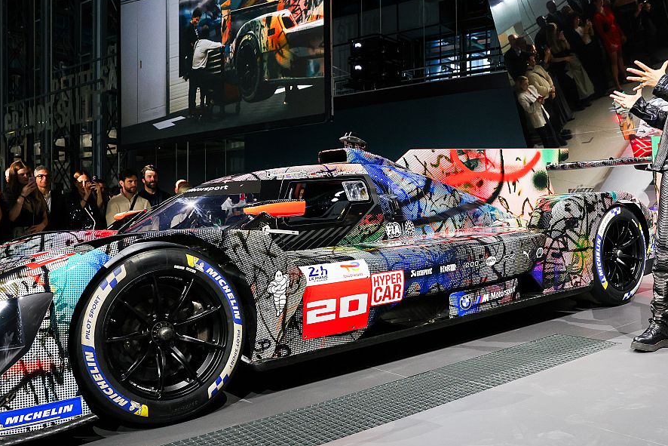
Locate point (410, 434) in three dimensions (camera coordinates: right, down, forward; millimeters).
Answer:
(265, 729, 2065)

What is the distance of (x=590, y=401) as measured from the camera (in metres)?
2.34

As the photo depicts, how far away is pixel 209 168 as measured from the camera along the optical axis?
10529 mm

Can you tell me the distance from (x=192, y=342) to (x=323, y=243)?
0.89 meters

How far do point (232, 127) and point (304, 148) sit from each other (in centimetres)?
443

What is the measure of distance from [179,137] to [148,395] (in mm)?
6384

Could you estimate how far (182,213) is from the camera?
10.3 feet

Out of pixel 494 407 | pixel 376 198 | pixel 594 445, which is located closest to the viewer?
pixel 594 445

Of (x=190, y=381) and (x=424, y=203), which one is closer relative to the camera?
(x=190, y=381)

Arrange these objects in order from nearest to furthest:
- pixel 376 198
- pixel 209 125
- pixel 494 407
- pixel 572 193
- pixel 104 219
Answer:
pixel 494 407, pixel 376 198, pixel 572 193, pixel 104 219, pixel 209 125

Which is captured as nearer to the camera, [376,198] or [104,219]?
[376,198]

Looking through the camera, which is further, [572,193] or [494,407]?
[572,193]

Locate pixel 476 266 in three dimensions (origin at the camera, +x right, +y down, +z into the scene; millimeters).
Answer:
(793, 243, 3331)

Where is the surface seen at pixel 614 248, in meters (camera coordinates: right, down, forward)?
(2.06, 0.19, 4.38)

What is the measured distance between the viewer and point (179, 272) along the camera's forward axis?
2271 millimetres

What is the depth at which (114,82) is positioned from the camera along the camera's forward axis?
33.3 ft

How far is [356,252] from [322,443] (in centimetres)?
106

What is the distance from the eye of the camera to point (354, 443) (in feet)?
6.58

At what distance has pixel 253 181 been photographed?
3.24m

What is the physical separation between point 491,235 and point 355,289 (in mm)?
1292

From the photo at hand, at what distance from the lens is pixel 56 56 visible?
1217 centimetres

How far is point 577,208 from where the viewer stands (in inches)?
159

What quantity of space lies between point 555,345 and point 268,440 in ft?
6.22
